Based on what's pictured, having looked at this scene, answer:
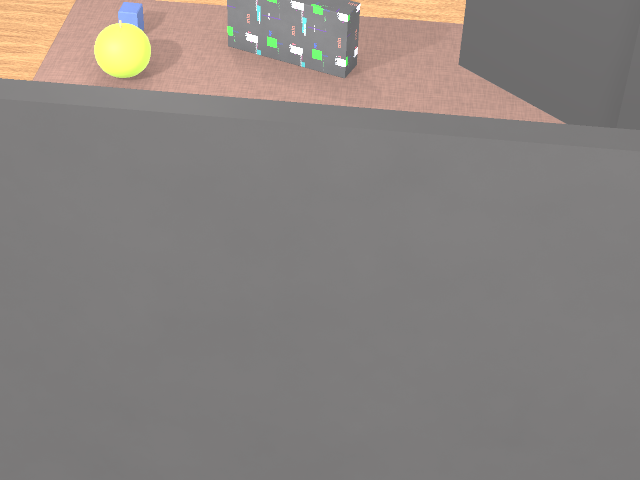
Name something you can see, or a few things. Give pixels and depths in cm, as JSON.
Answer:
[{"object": "box", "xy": [298, 32], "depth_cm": 151.7}]

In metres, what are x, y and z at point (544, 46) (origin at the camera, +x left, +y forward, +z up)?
(-0.245, 1.304, 0.211)

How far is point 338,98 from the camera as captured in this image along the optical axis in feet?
4.893

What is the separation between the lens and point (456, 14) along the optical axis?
3.431 m

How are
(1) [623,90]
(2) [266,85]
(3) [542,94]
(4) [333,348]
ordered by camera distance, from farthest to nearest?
(2) [266,85] → (3) [542,94] → (1) [623,90] → (4) [333,348]

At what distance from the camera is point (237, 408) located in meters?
0.770

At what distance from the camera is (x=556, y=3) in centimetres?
126.6

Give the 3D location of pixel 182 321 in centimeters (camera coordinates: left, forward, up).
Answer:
(8.4, 72.6, -5.0)

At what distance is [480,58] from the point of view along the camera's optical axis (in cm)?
138.6

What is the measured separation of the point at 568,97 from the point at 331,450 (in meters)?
0.656

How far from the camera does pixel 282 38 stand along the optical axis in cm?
153.4

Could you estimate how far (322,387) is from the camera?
0.750 metres

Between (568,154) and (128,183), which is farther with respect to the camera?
(128,183)

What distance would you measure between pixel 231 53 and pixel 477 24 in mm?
358

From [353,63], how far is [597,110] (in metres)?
0.371

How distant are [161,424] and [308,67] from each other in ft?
2.738

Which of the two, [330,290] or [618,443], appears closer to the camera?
[330,290]

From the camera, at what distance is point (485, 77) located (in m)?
1.393
